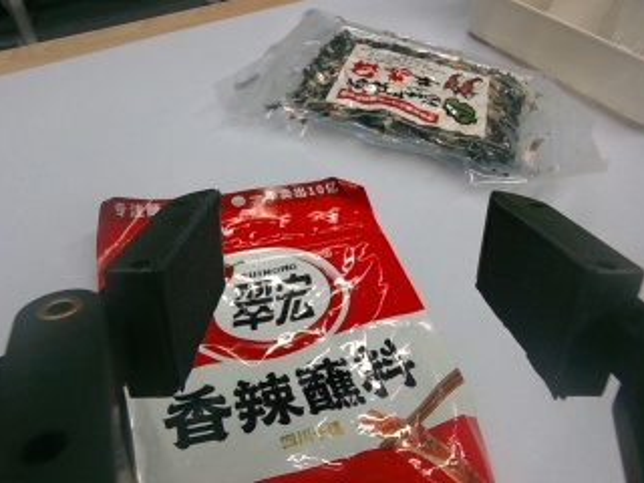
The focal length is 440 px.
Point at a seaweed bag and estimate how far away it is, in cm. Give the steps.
Location: (349, 77)
Endpoints: (263, 58), (595, 154)
Size in pixels = sqrt((595 - 263)^2 + (154 - 58)^2) = 346 px
Physical size ≈ 26.8 cm
Distance from the camera = focal length * physical size / size in pixels = 440 * 26.8 / 346 = 34.1 cm
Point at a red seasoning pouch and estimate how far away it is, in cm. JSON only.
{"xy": [325, 399], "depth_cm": 19.0}
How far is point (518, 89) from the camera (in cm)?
37.0
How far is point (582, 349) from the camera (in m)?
0.078
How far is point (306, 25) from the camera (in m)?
0.406
